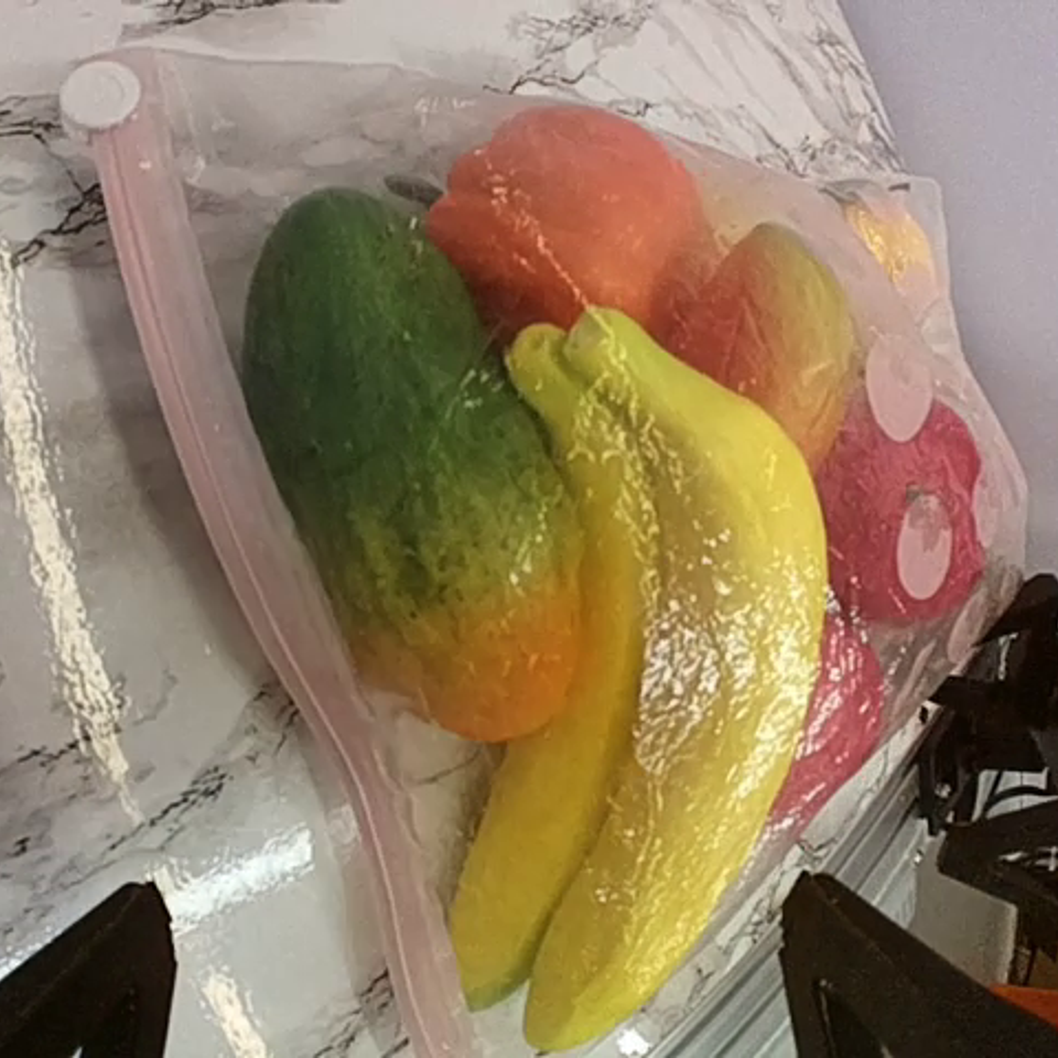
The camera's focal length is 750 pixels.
Seen from the wrist camera, is moving the bag at x=596, y=452 toward the orange-and-green fruit at x=428, y=501 a move to the right or to the left? left
Is the orange-and-green fruit at x=428, y=501 broader than 100 millimeters? no
